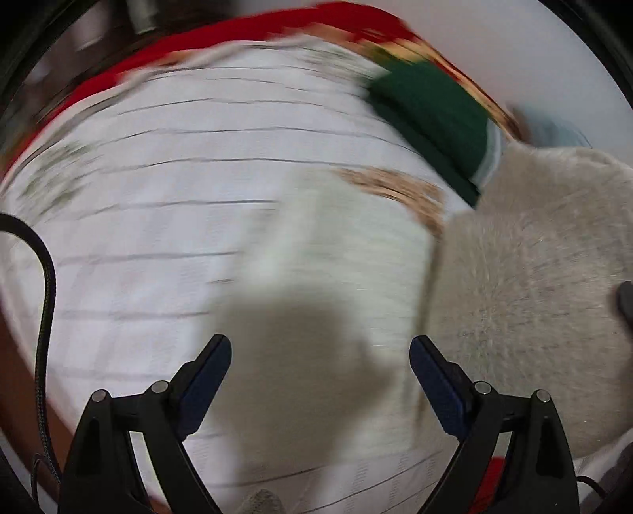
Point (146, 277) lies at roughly 18.2 centimeters from the camera.
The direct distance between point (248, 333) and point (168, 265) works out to 9.8 centimeters.
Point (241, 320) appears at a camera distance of 20.5 centimeters.
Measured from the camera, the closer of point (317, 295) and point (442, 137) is point (317, 295).
